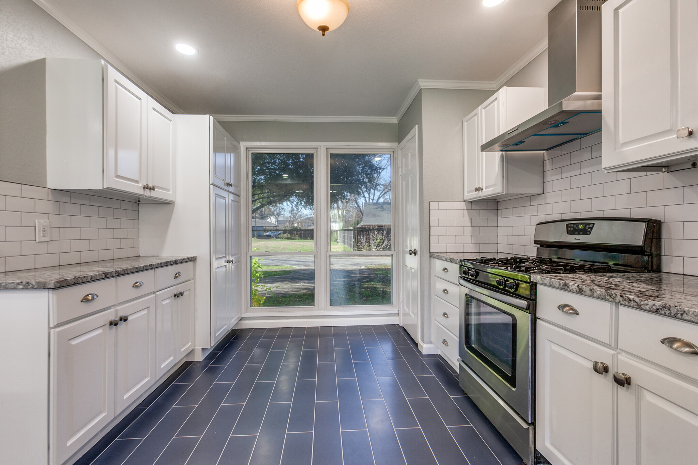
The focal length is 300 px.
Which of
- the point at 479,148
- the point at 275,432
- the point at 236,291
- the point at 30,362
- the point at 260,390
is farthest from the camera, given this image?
the point at 236,291

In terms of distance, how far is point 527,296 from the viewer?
1.46 m

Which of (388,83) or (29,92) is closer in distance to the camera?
(29,92)

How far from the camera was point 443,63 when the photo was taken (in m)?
2.58

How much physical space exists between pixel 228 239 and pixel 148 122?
1.29m

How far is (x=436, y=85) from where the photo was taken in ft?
9.40

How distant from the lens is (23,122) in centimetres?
174

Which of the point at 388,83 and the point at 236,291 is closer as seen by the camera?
the point at 388,83

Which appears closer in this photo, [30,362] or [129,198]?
[30,362]

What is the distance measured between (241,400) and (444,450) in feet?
4.30

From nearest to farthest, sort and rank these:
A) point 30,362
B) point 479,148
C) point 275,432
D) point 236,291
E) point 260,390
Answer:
1. point 30,362
2. point 275,432
3. point 260,390
4. point 479,148
5. point 236,291

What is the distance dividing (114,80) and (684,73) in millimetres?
2869

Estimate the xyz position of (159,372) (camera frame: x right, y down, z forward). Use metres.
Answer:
(-1.32, 0.98, 2.13)

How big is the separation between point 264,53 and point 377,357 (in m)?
2.73

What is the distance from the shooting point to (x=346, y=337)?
331 centimetres

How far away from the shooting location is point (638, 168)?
1425mm

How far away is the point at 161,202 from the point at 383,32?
229 centimetres

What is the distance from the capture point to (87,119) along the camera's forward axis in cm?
186

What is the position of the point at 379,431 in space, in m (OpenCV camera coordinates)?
(0.17, 1.13, 1.73)

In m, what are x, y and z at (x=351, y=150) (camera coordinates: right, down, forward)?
(0.04, -1.03, 3.84)

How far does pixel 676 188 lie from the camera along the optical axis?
1.46 meters

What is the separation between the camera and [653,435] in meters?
0.92

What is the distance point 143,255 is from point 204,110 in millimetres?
1802
